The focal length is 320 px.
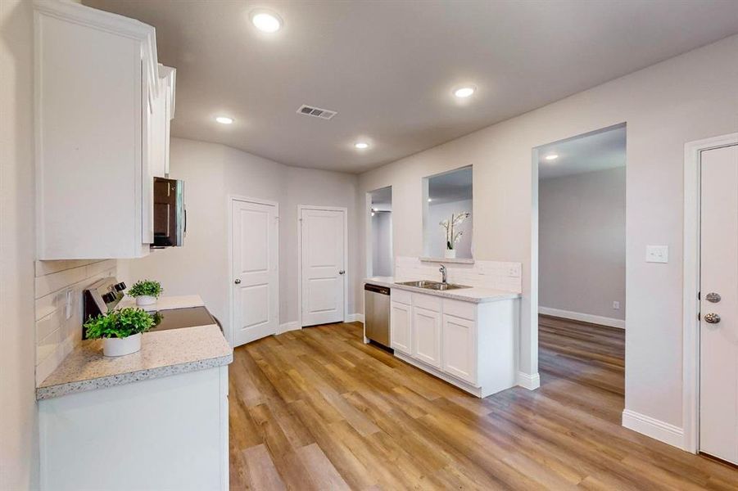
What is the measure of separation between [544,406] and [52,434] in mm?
3119

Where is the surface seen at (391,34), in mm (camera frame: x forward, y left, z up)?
(1934, -132, 1259)

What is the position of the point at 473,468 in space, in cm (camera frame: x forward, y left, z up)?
(198, -63, -136)

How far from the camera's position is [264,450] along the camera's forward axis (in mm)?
2162

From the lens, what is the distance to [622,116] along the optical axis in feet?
8.00

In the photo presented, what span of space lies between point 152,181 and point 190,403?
3.22ft

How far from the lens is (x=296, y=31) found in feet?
6.26

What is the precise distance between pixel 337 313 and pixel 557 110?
428cm

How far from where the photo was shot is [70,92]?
1168 mm

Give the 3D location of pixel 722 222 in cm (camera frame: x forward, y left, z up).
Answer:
(200, -218, 14)

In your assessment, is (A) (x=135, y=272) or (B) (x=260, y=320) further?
(B) (x=260, y=320)

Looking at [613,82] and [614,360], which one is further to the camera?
[614,360]

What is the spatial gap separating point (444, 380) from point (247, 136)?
3.43 m

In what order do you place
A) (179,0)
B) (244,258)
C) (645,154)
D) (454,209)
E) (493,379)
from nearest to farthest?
(179,0)
(645,154)
(493,379)
(244,258)
(454,209)

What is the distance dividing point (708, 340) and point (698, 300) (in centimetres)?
25

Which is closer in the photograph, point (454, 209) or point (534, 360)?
point (534, 360)

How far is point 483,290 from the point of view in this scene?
3352mm

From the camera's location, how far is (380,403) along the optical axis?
2.78 meters

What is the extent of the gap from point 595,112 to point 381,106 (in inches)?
69.0

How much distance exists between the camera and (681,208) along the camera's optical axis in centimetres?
216

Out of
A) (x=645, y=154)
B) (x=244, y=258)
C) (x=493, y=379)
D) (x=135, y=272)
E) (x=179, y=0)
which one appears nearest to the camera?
(x=179, y=0)

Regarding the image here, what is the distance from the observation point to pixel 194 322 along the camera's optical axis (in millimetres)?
2025

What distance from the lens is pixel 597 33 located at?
194 centimetres
